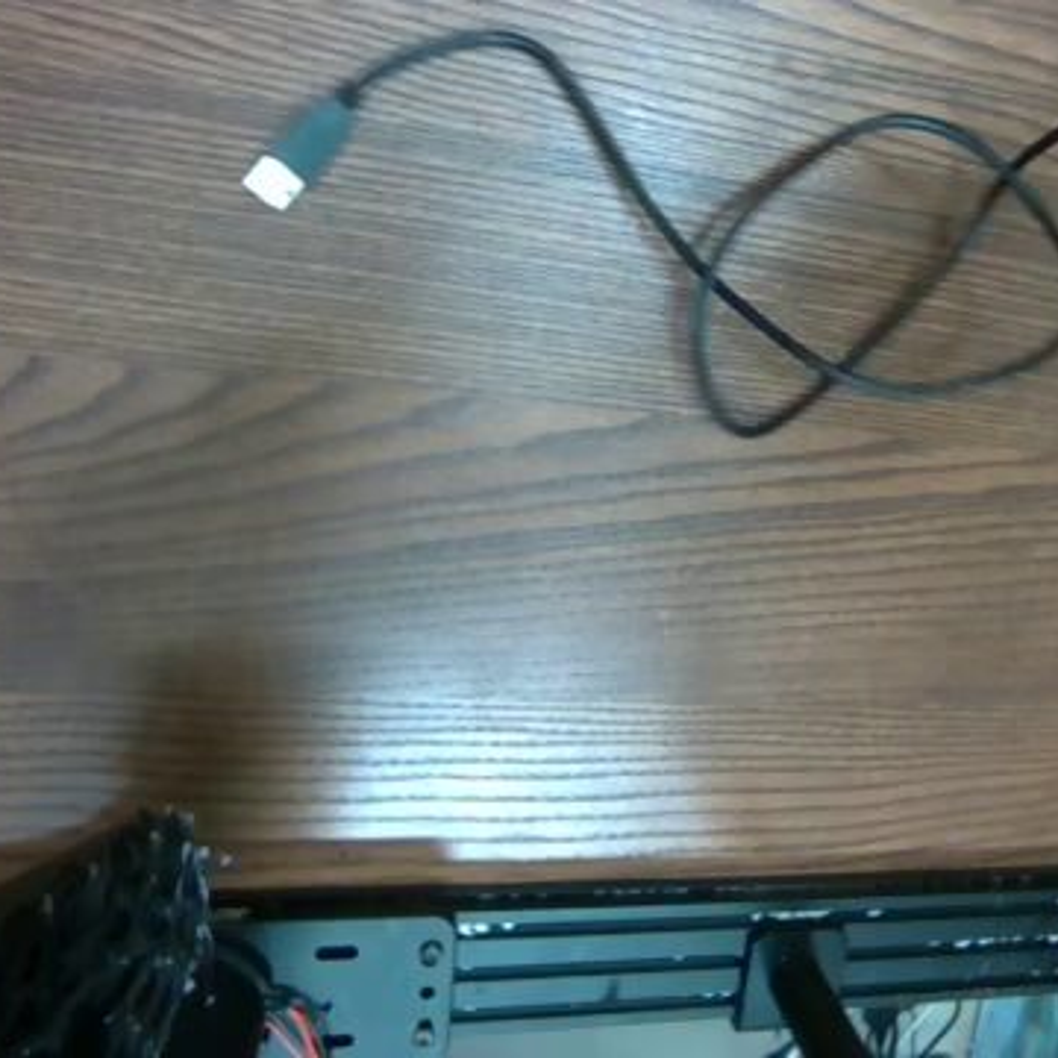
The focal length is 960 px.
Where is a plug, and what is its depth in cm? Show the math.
Position in the image: (289, 171)
Edge pixels: (262, 198), (345, 106)
Size in pixels = sqrt((345 - 262)^2 + (198 - 106)^2) = 124 px
Actual size: about 4.2 cm
Depth = focal length * actual size / size in pixels = 960 * 4.2 / 124 = 32.5 cm
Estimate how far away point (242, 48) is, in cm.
31.0
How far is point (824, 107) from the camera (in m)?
0.358
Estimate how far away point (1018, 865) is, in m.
0.471
